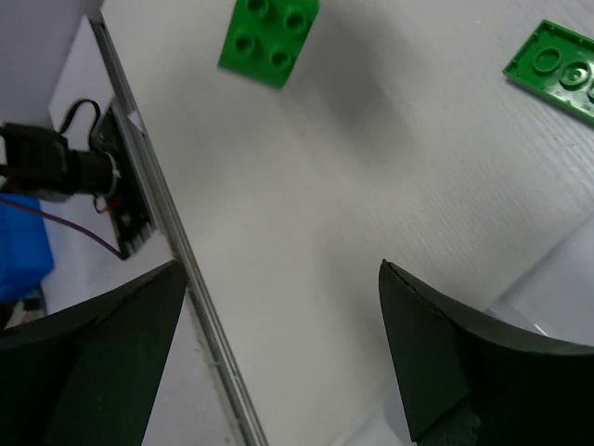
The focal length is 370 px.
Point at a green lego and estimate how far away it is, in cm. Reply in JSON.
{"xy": [269, 30], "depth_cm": 16.4}
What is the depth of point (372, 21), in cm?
27.8
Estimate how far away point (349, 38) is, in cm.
29.1
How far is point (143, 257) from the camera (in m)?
0.503
